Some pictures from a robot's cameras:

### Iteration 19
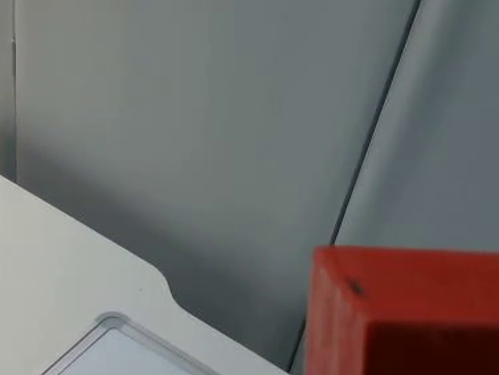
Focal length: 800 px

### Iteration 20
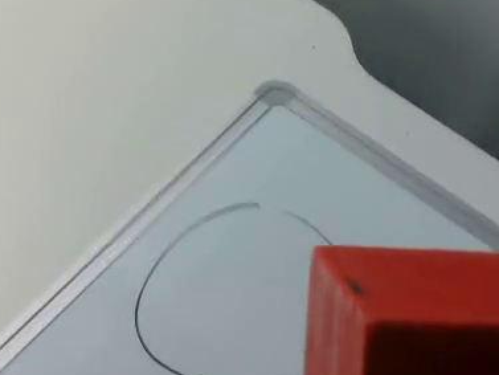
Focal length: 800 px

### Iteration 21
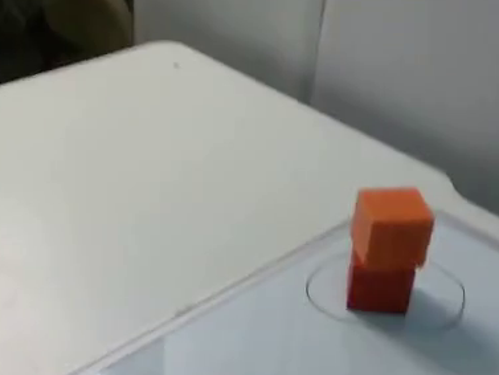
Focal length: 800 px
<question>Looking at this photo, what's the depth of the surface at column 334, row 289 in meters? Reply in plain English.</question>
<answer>Close to 0.706 m.</answer>
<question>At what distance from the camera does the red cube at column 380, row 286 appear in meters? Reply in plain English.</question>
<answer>Depth: 0.662 m.</answer>
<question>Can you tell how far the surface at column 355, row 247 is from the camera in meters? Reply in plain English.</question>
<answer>Depth: 0.666 m.</answer>
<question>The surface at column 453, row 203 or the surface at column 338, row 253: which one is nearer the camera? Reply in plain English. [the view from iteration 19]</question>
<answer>I'd say the surface at column 338, row 253.</answer>
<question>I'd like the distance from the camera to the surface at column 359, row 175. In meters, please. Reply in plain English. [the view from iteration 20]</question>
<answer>Approximately 0.545 m.</answer>
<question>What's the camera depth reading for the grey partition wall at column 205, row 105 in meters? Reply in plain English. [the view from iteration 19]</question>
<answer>It's roughly 0.738 m from the lens.</answer>
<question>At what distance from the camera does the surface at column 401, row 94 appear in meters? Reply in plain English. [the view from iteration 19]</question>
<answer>0.626 m from the camera.</answer>
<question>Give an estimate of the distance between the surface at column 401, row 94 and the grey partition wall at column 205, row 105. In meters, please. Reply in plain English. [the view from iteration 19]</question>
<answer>approx 0.190 m</answer>
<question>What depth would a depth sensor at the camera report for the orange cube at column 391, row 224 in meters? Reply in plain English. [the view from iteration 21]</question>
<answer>Its depth is about 0.625 m.</answer>
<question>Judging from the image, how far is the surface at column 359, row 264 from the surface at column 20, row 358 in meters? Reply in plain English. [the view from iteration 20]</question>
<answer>0.375 m</answer>
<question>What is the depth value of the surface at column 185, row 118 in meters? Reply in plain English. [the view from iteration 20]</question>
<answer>It's about 0.567 m away.</answer>
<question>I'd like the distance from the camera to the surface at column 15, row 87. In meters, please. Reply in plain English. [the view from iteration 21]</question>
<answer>The surface at column 15, row 87 sits about 1.015 m away.</answer>
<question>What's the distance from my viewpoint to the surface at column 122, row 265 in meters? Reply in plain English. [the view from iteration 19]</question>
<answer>The depth is 0.805 m.</answer>
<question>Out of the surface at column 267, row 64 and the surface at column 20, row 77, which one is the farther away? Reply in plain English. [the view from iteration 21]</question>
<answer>The surface at column 20, row 77, I'd say.</answer>
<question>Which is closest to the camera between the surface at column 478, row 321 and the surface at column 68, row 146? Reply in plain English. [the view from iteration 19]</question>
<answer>Looks like the surface at column 478, row 321.</answer>
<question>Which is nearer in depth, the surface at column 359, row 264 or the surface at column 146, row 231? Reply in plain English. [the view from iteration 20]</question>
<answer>The surface at column 359, row 264 is closer.</answer>
